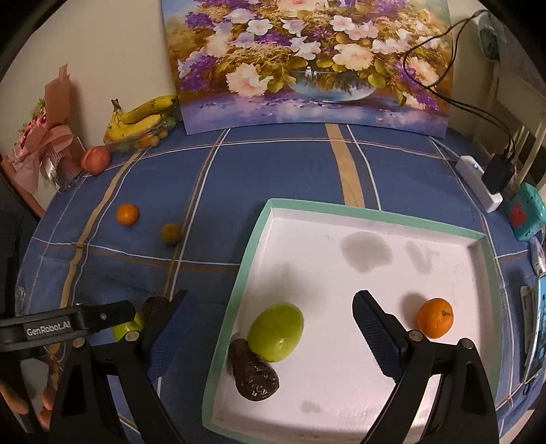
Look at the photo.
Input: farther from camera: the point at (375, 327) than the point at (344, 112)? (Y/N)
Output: N
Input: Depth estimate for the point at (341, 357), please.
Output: 15.1 centimeters
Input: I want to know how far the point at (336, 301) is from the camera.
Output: 17.9 centimeters
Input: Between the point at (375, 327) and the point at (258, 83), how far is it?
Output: 40.1 centimeters
